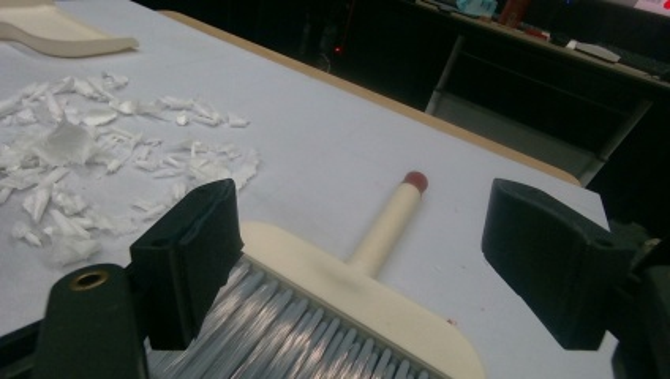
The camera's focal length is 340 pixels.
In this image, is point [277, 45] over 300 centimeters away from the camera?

nope

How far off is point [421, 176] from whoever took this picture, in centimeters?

32.2 centimeters

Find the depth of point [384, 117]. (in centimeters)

44.8 centimeters

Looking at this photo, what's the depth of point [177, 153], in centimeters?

28.2 centimeters

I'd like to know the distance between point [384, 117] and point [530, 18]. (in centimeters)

136.2 centimeters

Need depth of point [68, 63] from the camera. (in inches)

14.4 inches

